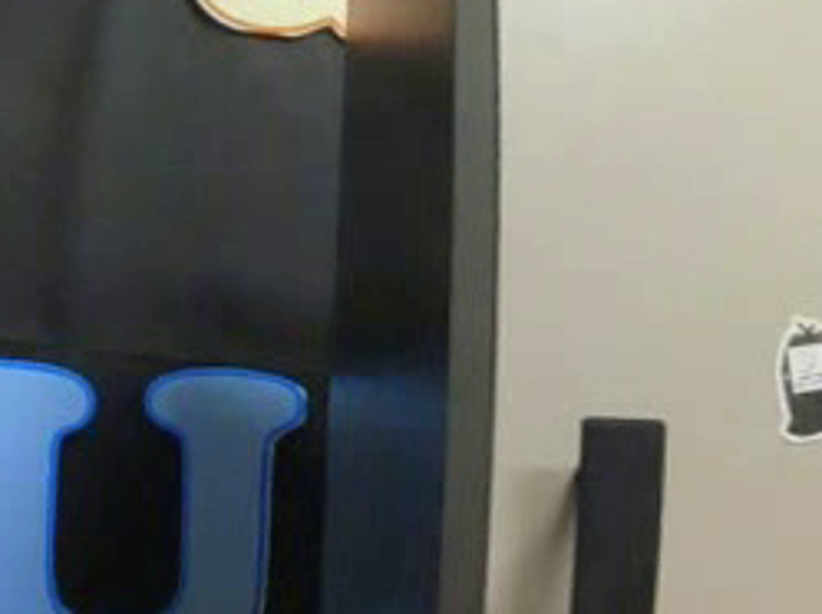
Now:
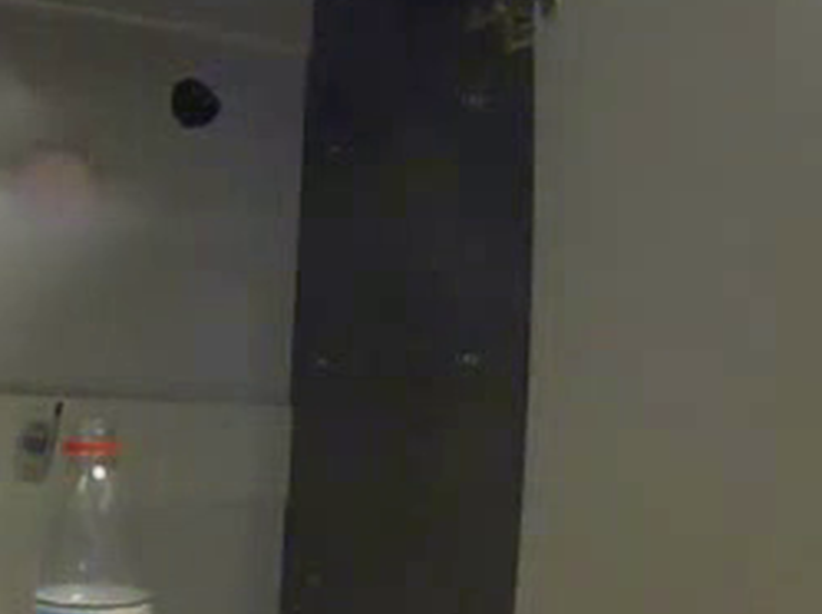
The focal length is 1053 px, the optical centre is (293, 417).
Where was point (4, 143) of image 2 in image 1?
hidden
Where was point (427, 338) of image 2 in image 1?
out of view
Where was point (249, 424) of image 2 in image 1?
hidden
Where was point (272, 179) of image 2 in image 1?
hidden
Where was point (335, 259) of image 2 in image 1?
out of view
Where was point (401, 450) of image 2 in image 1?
out of view
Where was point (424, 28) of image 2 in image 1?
out of view
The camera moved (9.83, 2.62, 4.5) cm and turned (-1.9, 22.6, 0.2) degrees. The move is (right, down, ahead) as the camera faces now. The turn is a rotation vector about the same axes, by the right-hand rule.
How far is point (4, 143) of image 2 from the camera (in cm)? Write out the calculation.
In image 1: hidden, so can't triangulate
Depth by eye: about 62.7 cm
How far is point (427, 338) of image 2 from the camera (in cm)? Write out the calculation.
In image 1: out of view, so can't triangulate
Depth by eye: about 57.6 cm
